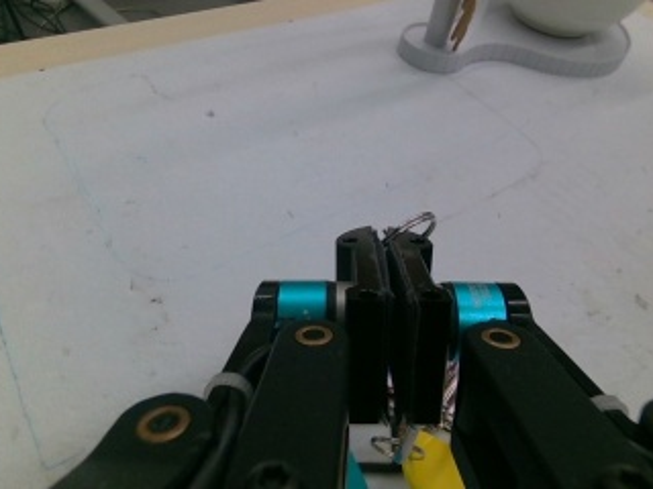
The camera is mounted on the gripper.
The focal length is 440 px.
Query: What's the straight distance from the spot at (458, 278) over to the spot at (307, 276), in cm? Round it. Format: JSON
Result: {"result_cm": 8}
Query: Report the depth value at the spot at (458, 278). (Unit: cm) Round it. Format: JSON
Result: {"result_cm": 23}
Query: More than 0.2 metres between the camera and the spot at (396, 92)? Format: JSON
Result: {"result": true}
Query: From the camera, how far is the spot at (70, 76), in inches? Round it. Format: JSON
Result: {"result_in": 12}
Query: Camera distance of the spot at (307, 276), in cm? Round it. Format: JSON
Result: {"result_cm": 22}
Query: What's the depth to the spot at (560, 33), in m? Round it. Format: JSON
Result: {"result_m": 0.39}
